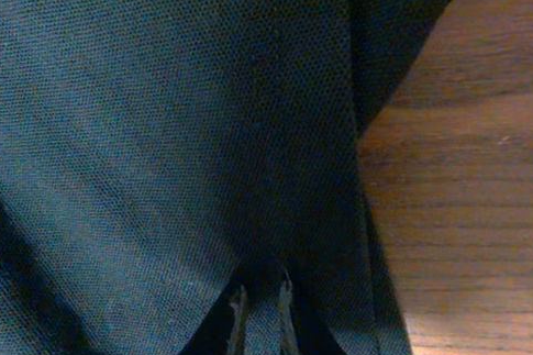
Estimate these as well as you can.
Measured sideways from the fingers, the position of the black fabric at pixel (147, 244) is 31 millimeters to the left.
Relative to where the jaws point in the wrist view, the black fabric at pixel (147, 244) is 14 millimeters up.
The approach-axis offset between the TCP and the black fabric at pixel (147, 244) is 10 millimeters.
